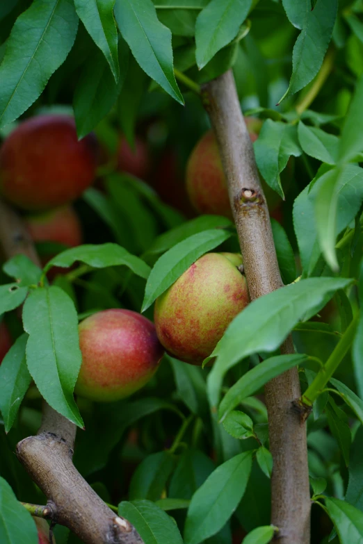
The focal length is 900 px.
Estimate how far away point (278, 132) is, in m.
0.603
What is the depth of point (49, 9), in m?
0.555
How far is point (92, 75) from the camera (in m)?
0.594
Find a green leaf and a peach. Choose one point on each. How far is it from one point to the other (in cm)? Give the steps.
Green leaf: at (53, 349), depth: about 53.1 cm
Peach: at (200, 307), depth: about 53.9 cm
Difference across the image: about 9.0 cm
Depth difference = 53.9 - 53.1 = 0.8 cm
Total distance = sqrt(difference across the image^2 + depth difference^2) = sqrt(9.0^2 + 0.8^2) = 9.0 cm
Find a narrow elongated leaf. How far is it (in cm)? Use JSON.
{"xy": [268, 324], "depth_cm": 43.6}
